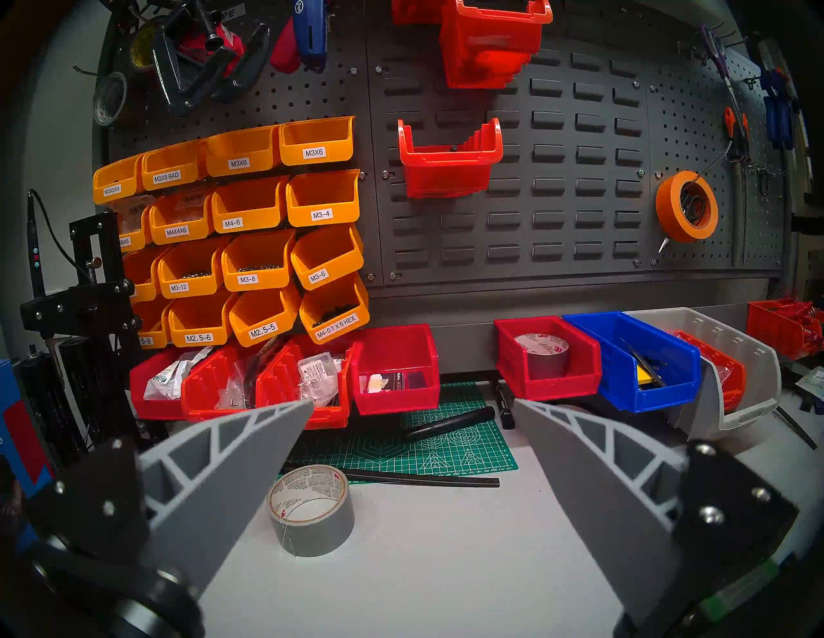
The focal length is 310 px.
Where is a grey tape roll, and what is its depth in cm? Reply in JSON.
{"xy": [310, 504], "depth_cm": 34.5}
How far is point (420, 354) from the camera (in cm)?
49.1
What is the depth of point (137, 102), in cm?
38.6
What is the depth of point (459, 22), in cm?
27.3
